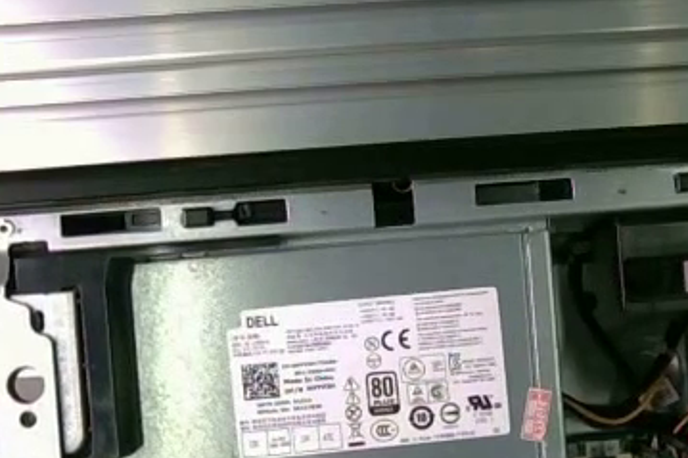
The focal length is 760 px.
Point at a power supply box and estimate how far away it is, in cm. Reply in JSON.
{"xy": [347, 378], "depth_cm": 21.6}
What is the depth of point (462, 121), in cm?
37.3
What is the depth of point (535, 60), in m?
0.374
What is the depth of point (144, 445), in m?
0.213
